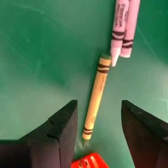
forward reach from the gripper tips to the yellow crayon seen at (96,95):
1.9 centimetres
